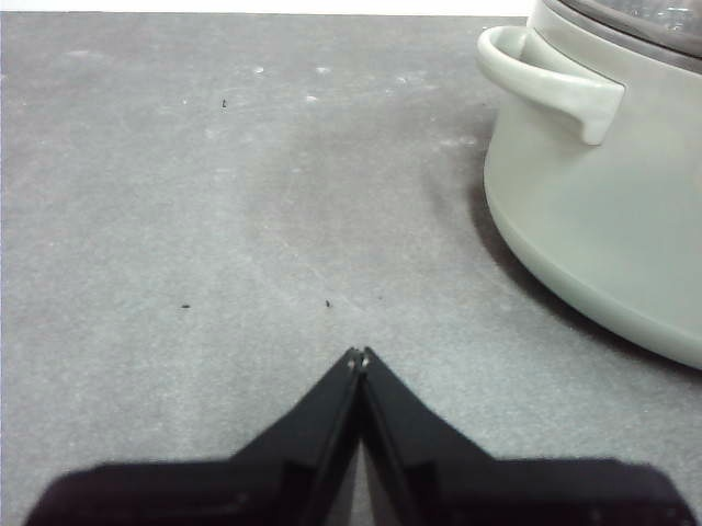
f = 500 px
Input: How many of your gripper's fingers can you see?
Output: I can see two of my gripper's fingers.
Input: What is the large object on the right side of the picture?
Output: A pale green pot with a lid
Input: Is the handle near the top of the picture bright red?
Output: No, that handle is a pale cream or off-white colour.
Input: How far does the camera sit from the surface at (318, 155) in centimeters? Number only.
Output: 38.0
